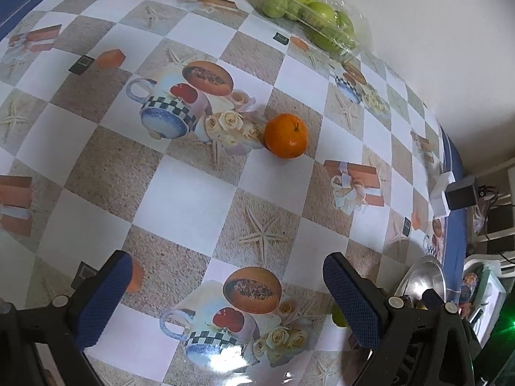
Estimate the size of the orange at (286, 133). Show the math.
True size ≈ 3.9 cm
Edge pixels: (286, 113), (286, 158)
Apparent size = 158 − 113 = 45 px
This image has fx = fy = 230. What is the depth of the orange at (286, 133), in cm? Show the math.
Distance from the camera = focal length × true size ÷ apparent size = 230 × 3.9 ÷ 45 = 19.9 cm
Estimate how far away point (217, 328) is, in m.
0.159
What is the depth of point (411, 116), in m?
0.319
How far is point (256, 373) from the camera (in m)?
0.156
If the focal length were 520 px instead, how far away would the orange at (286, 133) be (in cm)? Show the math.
Distance from the camera = focal length × true size ÷ apparent size = 520 × 3.9 ÷ 45 = 45.1 cm
